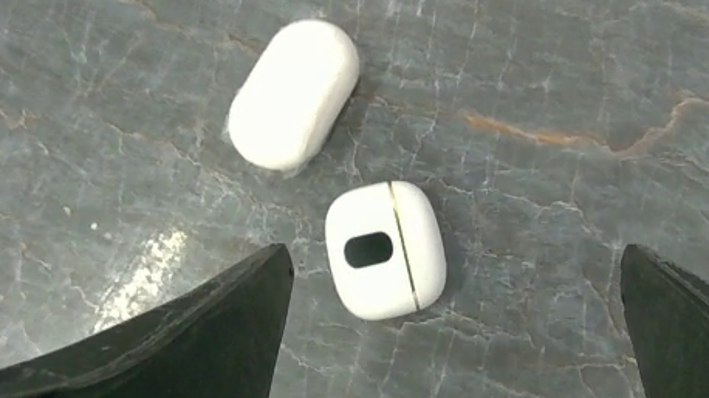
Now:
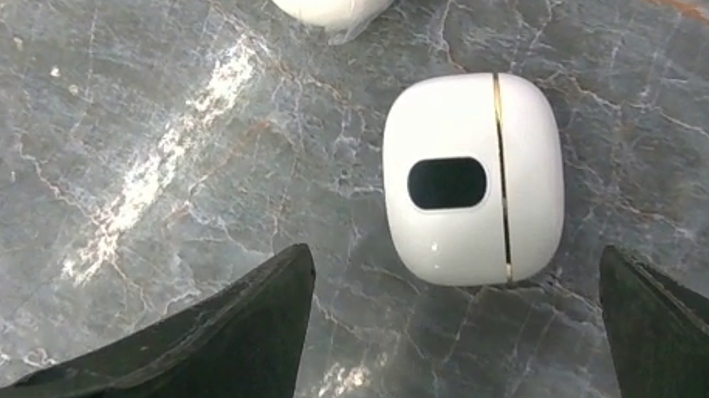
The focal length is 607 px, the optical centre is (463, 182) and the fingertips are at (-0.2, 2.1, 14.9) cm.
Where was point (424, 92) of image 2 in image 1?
[346, 197]
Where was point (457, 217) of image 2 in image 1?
[377, 270]
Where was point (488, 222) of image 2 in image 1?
[397, 271]
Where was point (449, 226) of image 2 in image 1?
[373, 277]
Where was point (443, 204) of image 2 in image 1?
[368, 263]
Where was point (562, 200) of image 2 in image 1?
[443, 252]
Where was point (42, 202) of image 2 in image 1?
[86, 318]
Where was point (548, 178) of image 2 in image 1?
[432, 239]
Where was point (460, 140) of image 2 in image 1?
[372, 222]
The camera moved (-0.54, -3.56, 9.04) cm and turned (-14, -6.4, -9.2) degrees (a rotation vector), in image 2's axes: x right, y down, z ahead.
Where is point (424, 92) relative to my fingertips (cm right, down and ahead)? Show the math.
Same point in image 1: (346, 197)
Lens distortion: small
With the camera's turn undone = (346, 197) rotated by (14, 6.4, 9.2) degrees = (424, 34)
Shift in y = 34 - 92 = -58 px
Pixels from centre = 34 - 182 = -148 px
Depth = (focal length * move down - pixels from centre * move ahead) / shift = (607 * (-3.56) - (-148) * 9.04) / (-58) = (-2160.92 - (-1337.92)) / (-58) = -823 / (-58) = 14.2 cm
Right of the camera = (x - centre x) * depth / focal length = (424 - 463) * 14.2 / 607 = -0.9 cm
Down from the camera = (y - centre y) * depth / focal length = (92 - 182) * 14.2 / 607 = -2.1 cm
Offset = (right, down, depth) - fingertips = (-0.9, -2.1, 14.2) - (-0.2, 2.1, 14.9) = (-0.7, -4.2, -0.7) cm
Between the fingers? no
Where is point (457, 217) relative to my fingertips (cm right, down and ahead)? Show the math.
Same point in image 1: (377, 270)
Lens distortion: small
With the camera's turn undone = (377, 270) rotated by (14, 6.4, 9.2) degrees = (445, 112)
Shift in y = 112 - 217 = -105 px
Pixels from centre = 112 - 182 = -70 px
Depth = (focal length * move down - pixels from centre * move ahead) / shift = (607 * (-3.56) - (-70) * 9.04) / (-105) = (-2160.92 - (-632.8)) / (-105) = -1528.12 / (-105) = 14.6 cm
Right of the camera = (x - centre x) * depth / focal length = (457 - 463) * 14.6 / 607 = -0.1 cm
Down from the camera = (y - centre y) * depth / focal length = (217 - 182) * 14.6 / 607 = 0.8 cm
Offset = (right, down, depth) - fingertips = (-0.1, 0.8, 14.6) - (-0.2, 2.1, 14.9) = (0.1, -1.3, -0.3) cm
Between the fingers? maybe
